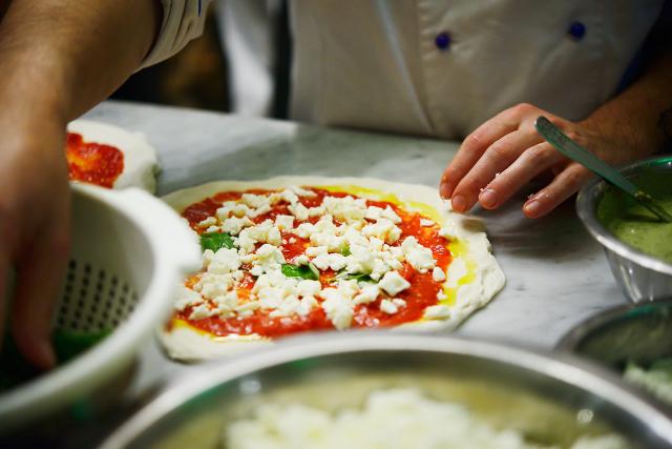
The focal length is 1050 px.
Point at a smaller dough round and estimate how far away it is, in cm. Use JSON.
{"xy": [130, 149], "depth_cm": 111.5}
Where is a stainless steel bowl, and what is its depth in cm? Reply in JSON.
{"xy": [621, 253], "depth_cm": 76.4}
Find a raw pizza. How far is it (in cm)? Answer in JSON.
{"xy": [324, 262], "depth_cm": 89.5}
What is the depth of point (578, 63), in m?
1.081
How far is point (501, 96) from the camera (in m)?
1.112
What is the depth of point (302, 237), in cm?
94.3
